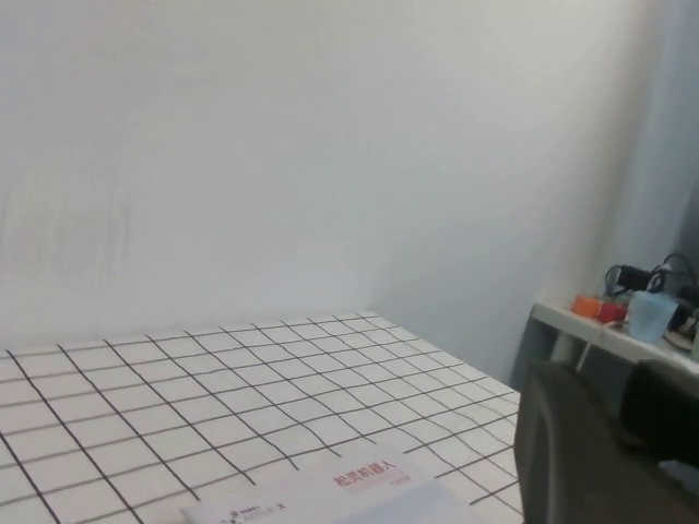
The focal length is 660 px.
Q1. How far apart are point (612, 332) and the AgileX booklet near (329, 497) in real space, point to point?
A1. 868 mm.

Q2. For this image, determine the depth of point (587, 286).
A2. 1425 mm.

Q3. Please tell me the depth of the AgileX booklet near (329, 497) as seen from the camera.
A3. 503 mm.

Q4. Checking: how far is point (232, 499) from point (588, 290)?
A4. 1142 mm.

